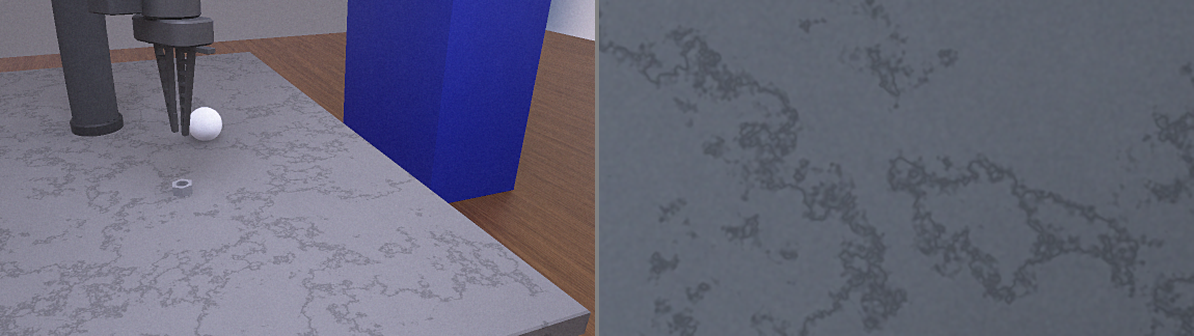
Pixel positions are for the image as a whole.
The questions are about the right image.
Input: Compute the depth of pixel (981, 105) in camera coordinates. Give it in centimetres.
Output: About 25.2 centimetres from the camera.
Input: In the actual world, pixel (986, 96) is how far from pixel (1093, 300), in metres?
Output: My estimate is 0.076 metres.
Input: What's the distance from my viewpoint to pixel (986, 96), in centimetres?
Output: It's 25.3 centimetres away.
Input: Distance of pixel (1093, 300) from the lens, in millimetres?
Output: Its depth is about 246 millimetres.
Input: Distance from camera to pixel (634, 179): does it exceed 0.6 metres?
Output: no
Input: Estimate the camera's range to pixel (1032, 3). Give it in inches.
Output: About 10.3 inches.
